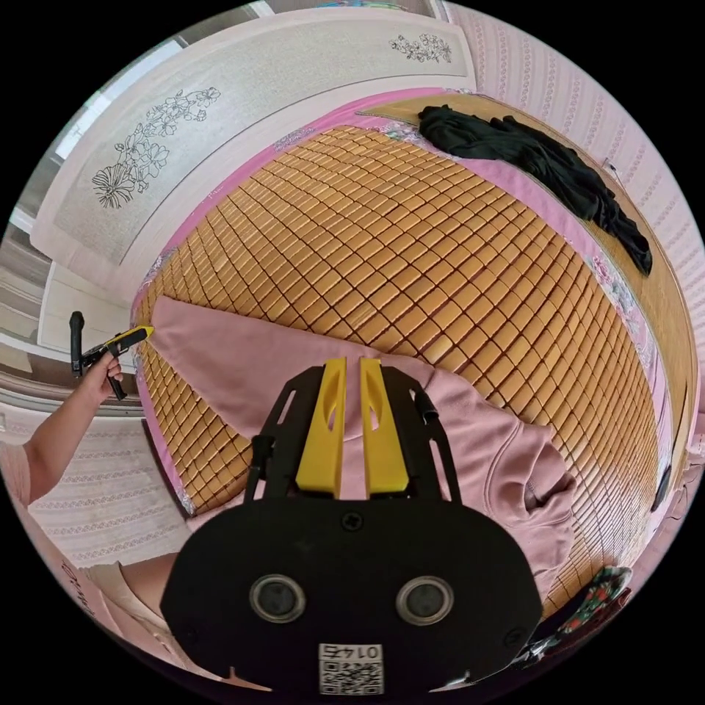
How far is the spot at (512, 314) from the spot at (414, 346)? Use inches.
Close to 5.5 in.
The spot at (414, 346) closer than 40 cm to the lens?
yes
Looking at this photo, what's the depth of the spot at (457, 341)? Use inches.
8.8 in, roughly.
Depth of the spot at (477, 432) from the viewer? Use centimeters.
19.1 cm, roughly.
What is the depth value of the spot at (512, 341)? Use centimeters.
That's 20.7 cm.
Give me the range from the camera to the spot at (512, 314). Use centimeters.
Somewhere near 21.1 cm.
